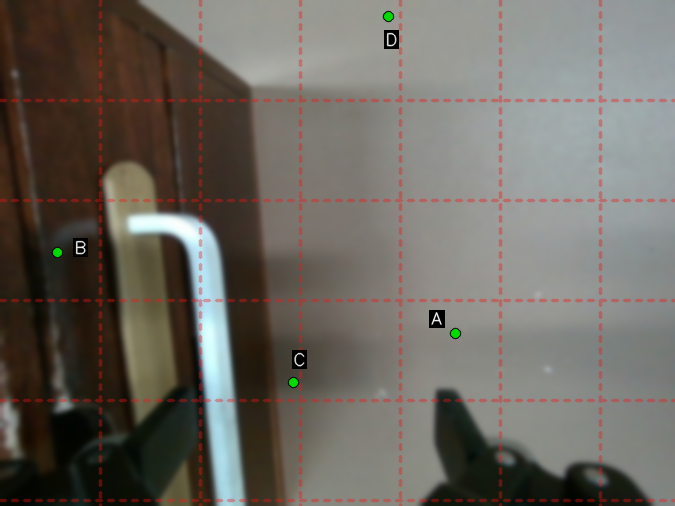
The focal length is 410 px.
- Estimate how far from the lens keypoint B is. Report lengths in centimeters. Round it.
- 13 cm or so.
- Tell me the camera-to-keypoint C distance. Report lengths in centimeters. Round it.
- I'd say 33 cm.
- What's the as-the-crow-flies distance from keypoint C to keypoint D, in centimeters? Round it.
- 28 cm or so.
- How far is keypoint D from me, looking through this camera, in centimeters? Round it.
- Approximately 28 cm.
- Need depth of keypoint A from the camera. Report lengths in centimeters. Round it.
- 30 cm from the camera.
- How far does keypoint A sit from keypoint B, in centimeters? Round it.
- Looks like 25 cm.
